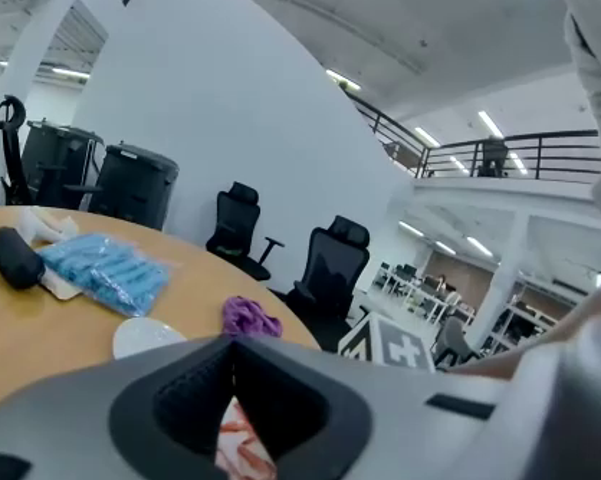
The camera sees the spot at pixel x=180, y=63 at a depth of 1.625 m.
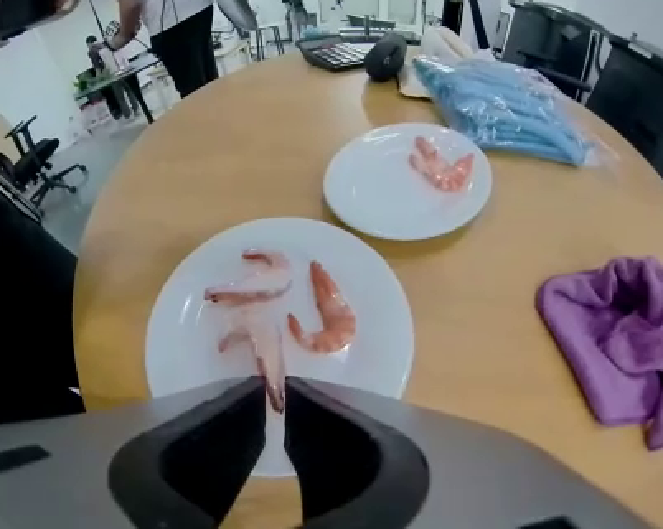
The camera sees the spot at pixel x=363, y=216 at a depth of 0.178 m.
